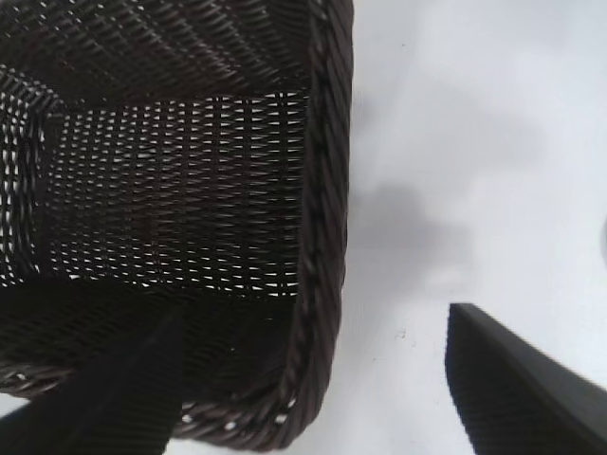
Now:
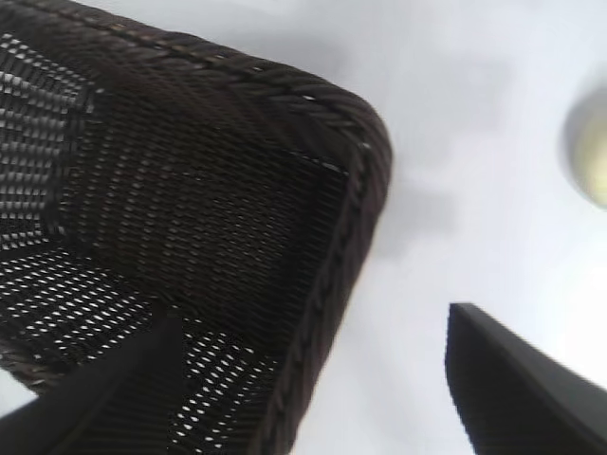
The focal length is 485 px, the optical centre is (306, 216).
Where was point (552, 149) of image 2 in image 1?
[593, 239]
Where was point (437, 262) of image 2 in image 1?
hidden
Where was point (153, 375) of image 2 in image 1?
on the gripper
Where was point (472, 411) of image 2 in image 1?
on the gripper
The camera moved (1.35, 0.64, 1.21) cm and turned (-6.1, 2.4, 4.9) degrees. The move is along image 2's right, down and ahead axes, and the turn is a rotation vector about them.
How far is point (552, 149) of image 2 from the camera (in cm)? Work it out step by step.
Match in image 1: (593, 239)
Lens distortion: small
Without the rotation = (593, 239) rotated by (6.1, -2.4, -4.9) degrees = (566, 164)
Parallax in y = 164 - 149 = 15 px
Pixels from centre = 164 - 216 = -52 px
Depth = (focal length × move down - pixels from centre × move ahead) / parallax = (485 × 0.64 - (-52) × 1.21) / 15 = (310.4 - (-62.92)) / 15 = 373.32 / 15 = 24.9 cm
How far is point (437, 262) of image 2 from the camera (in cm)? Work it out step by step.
Match in image 1: hidden, so can't triangulate
Estimated depth ≈ 26.9 cm
